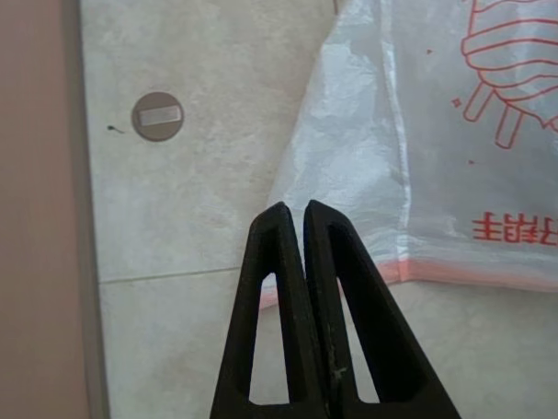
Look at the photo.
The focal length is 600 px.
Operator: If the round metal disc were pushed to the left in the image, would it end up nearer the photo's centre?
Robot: no
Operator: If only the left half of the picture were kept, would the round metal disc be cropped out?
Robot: no
